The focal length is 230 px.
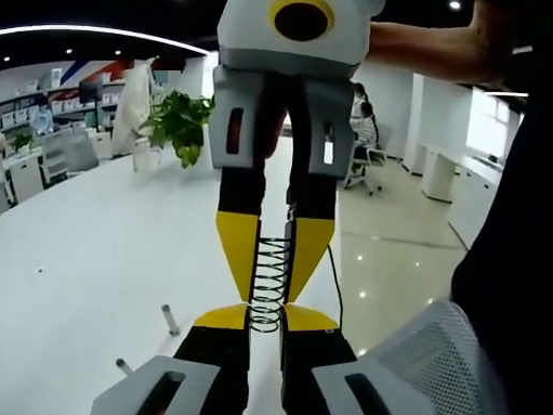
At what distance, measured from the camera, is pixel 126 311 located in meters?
0.28

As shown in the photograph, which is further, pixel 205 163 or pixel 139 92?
pixel 139 92

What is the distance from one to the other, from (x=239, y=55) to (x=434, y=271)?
2107 mm

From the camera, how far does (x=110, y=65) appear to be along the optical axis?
380.9cm

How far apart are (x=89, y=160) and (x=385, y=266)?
2.99 metres

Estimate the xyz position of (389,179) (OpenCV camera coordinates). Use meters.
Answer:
(2.028, -0.493, 3.745)

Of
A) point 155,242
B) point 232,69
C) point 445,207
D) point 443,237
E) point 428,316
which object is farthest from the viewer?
point 445,207

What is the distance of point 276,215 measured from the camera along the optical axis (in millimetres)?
613

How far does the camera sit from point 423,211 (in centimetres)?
260.9

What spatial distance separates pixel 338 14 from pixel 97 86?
4443mm

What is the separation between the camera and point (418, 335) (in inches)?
6.47

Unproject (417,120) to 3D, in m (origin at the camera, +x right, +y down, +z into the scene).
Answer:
(2.782, -1.670, 3.645)

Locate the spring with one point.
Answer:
(272,282)

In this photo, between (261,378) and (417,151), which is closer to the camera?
(261,378)

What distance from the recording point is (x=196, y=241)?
0.47 m

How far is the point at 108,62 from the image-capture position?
372.1 cm

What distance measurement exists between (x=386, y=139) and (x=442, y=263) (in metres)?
3.98

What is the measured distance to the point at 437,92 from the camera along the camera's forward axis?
10.459 feet
